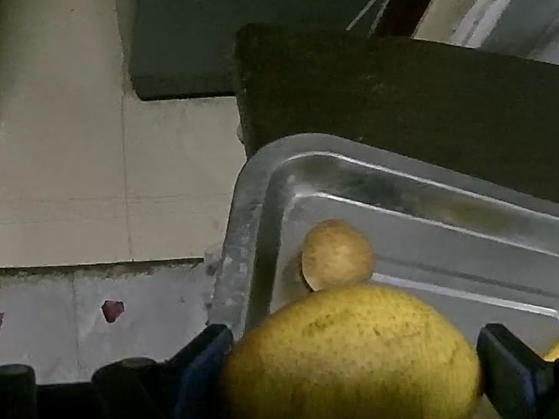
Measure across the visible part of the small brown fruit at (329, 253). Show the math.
Actual size ≈ 2.5 cm
Endpoints: (300, 260), (371, 245)
Apparent size = √((371 - 300)² + (260 - 245)²) = 73 px
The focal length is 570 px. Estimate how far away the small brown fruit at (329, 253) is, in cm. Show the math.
Distance from the camera = focal length · actual size / apparent size = 570 · 2.5 / 73 = 19.5 cm
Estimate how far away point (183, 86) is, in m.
1.163
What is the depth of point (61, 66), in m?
1.125
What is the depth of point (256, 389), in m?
0.118
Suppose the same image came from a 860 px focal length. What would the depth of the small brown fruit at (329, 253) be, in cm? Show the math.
Distance from the camera = focal length · actual size / apparent size = 860 · 2.5 / 73 = 29.5 cm
